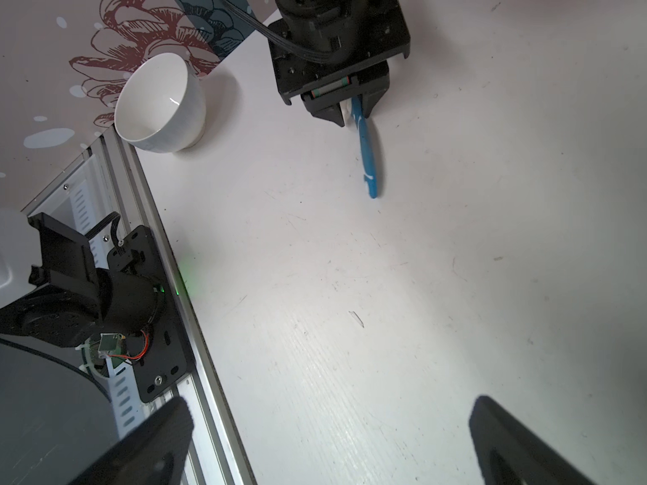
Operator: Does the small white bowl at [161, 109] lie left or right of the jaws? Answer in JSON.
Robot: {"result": "left"}
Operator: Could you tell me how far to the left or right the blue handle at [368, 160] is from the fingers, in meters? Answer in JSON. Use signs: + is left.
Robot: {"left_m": -0.037}
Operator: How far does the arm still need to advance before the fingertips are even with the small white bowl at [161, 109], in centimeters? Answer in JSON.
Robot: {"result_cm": 36.2}
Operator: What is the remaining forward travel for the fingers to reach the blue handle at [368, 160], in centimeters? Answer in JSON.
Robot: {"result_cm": 23.4}
